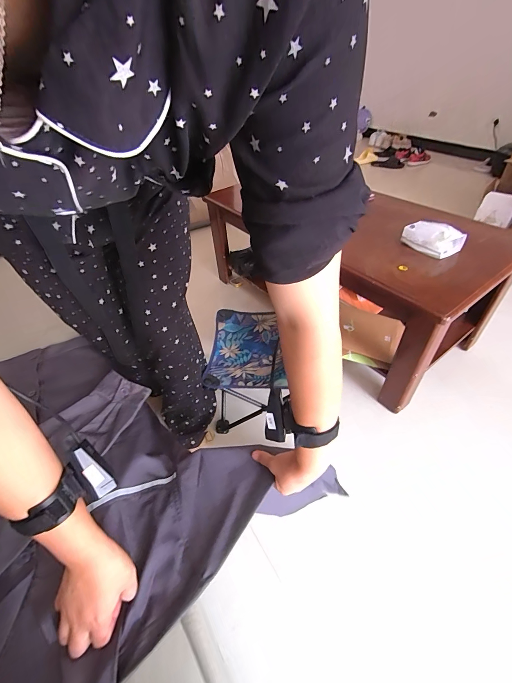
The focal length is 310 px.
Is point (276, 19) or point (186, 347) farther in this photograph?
point (186, 347)

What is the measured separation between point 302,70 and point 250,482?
49.9cm

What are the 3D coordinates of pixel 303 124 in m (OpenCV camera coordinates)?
(0.030, -0.138, 0.195)

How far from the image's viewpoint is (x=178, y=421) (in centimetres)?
86.4

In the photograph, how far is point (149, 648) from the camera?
0.367m

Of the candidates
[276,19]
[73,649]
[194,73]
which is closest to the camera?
[276,19]

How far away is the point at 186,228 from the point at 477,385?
1.100 metres

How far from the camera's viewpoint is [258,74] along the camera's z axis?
0.543ft

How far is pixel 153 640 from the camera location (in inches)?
14.70

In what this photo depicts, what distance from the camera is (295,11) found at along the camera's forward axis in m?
0.143

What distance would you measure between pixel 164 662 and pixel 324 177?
1.789 feet

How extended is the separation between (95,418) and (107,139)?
549mm

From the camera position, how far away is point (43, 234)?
0.436 m

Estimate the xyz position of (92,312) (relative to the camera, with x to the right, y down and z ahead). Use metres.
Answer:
(-0.292, -0.052, 0.546)

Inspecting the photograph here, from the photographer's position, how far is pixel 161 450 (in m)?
0.612

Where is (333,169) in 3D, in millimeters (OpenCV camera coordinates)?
(57, -126, 225)

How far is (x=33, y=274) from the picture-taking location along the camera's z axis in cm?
50.9

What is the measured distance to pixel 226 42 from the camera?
15.8 cm

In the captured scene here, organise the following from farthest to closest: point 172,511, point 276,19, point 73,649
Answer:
point 172,511, point 73,649, point 276,19

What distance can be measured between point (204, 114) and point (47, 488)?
38.1 cm

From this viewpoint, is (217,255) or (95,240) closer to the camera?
(95,240)

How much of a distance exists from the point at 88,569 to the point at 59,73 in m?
0.456

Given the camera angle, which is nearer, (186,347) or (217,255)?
(186,347)
